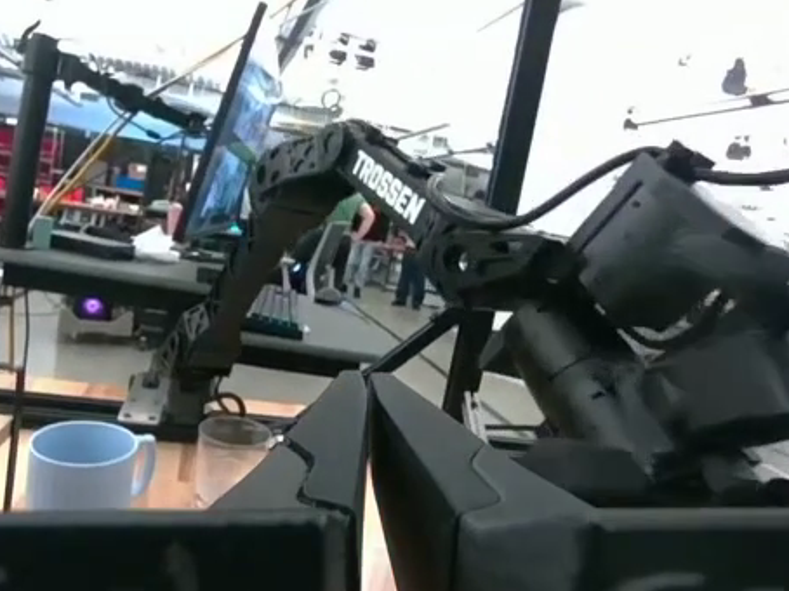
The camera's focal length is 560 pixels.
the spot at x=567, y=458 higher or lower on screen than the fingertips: Lower
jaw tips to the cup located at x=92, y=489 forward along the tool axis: 261 mm
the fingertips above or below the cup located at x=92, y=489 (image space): Above
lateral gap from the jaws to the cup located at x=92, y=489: Left 184 mm
